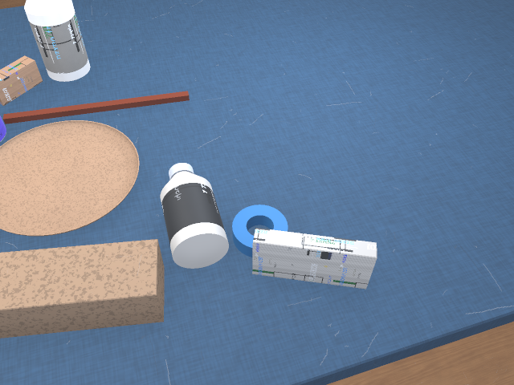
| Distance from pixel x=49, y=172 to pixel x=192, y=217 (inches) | 9 |
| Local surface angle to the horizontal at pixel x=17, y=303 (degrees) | 1 |
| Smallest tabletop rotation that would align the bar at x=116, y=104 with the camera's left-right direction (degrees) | 13 |
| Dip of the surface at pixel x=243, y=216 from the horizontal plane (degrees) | 1 |
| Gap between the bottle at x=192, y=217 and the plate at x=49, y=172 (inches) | 2 |
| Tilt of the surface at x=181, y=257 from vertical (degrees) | 0 |
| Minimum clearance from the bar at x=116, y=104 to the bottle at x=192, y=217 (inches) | 7 |
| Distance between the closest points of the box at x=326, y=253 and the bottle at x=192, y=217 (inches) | 1 |
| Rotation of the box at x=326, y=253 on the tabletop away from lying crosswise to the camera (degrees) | 8 |
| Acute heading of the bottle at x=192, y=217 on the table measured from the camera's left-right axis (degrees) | 74 |
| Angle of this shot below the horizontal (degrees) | 48 |
